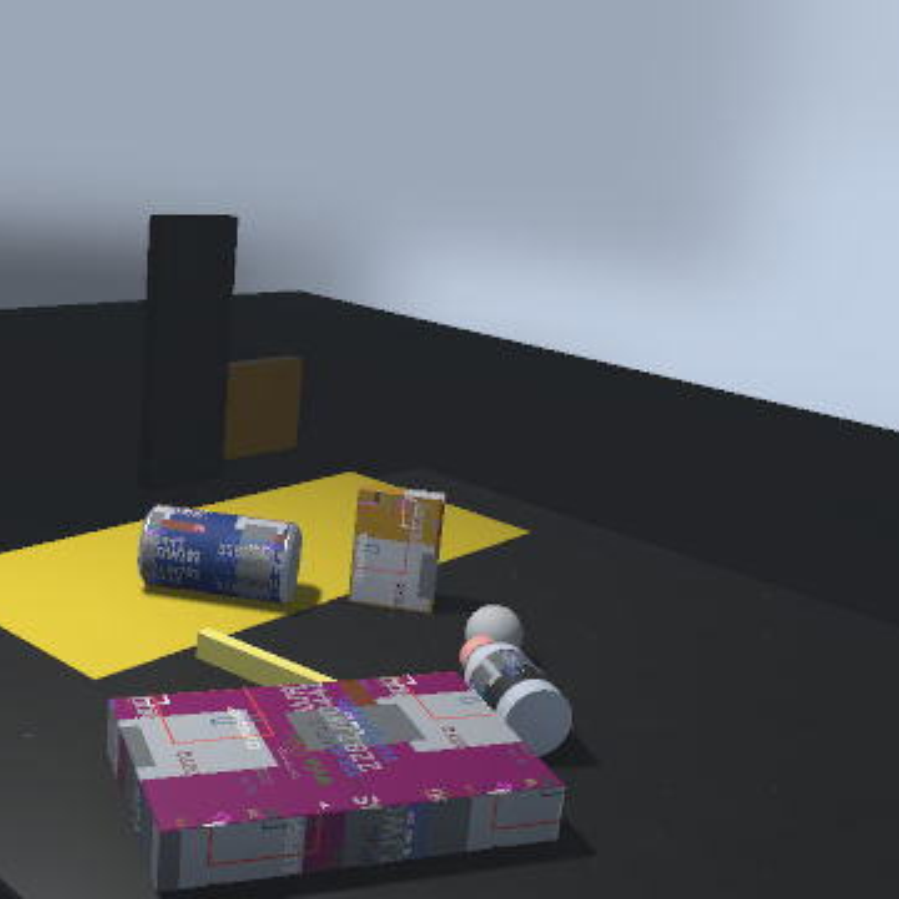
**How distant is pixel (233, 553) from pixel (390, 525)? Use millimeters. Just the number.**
129

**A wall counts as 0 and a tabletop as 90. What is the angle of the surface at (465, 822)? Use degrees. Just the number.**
0

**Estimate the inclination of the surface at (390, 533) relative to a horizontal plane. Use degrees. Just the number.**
90

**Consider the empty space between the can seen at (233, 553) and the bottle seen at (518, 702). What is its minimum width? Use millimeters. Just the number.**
164

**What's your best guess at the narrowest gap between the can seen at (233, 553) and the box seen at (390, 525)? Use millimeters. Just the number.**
44

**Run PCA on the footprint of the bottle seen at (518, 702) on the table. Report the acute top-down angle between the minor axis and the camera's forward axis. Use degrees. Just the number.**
70

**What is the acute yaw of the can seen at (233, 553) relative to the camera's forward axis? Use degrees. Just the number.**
87

